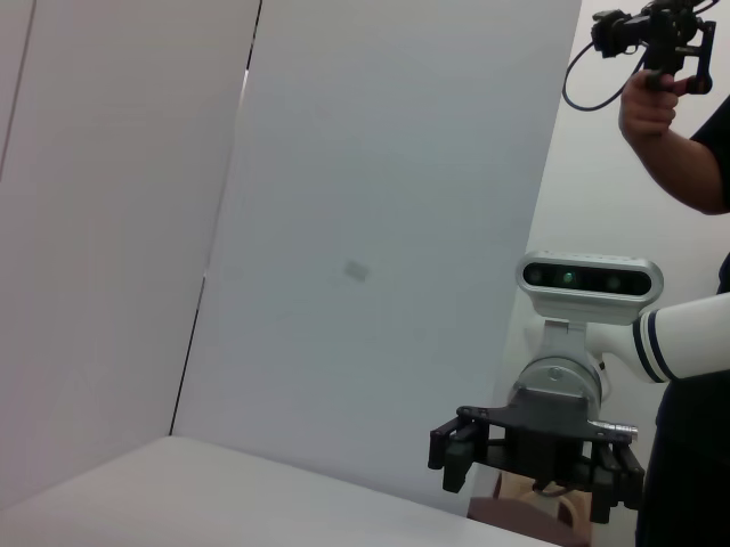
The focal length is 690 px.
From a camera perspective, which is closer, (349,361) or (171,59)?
(171,59)

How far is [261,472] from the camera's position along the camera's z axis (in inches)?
33.81

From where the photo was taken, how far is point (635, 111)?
0.87m

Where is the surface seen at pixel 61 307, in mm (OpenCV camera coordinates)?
(-271, 28, 641)

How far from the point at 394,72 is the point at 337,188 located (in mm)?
164

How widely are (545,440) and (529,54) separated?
23.36 inches

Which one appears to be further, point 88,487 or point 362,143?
point 362,143

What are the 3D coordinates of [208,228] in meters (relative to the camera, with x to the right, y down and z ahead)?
(-0.196, -0.063, 0.913)

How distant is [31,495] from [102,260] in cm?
23.0

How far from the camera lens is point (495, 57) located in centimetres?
86.6

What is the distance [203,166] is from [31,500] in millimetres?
420

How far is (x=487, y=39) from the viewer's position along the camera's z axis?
34.18 inches

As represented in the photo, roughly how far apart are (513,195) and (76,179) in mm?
503

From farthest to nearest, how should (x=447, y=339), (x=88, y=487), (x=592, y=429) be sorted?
(x=447, y=339), (x=88, y=487), (x=592, y=429)

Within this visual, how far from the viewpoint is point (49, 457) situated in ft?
2.21

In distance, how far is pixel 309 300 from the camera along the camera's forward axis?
90.9 cm

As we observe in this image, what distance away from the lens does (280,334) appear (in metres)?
0.92

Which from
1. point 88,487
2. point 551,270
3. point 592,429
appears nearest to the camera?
point 592,429

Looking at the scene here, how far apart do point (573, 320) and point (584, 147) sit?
1.73 meters

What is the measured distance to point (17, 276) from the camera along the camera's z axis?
575mm

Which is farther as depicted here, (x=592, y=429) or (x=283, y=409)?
(x=283, y=409)

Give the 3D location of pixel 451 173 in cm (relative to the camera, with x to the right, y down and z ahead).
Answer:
(11.8, -13.0, 87.5)

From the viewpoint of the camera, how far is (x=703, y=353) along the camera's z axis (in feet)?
1.92
